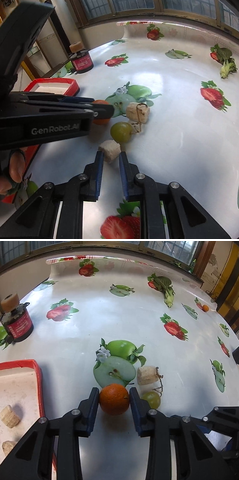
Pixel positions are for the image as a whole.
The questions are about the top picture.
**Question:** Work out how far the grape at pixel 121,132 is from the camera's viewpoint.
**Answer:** It's about 13.4 centimetres away.

